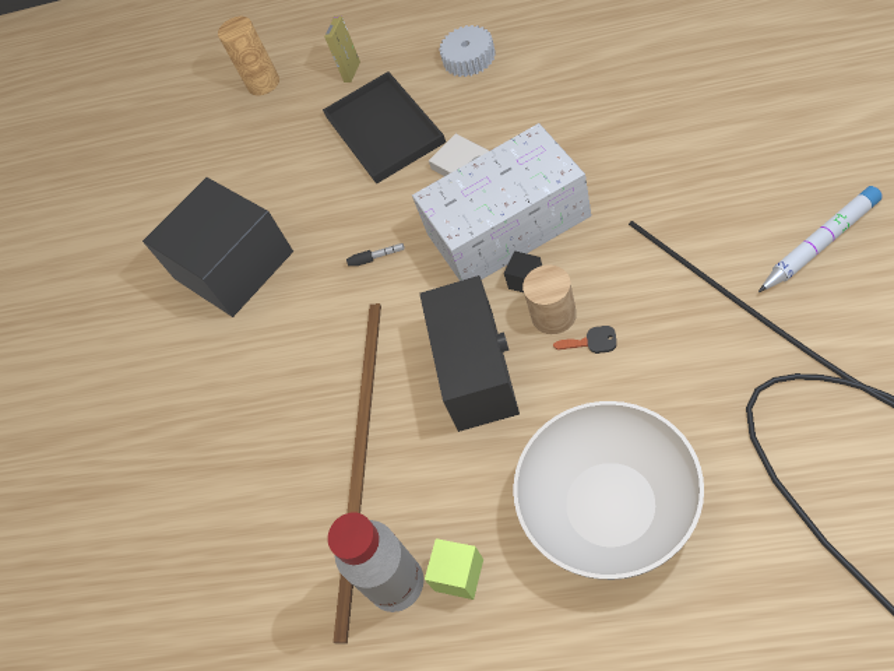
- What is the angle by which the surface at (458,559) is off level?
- 0 degrees
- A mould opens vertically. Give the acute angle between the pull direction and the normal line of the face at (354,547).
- 1 degree
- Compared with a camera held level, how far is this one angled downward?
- 56 degrees
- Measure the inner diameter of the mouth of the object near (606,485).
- 122 mm
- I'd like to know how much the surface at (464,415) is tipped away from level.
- 90 degrees
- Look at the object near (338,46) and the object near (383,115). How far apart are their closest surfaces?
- 26 mm
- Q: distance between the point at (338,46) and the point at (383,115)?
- 83 mm
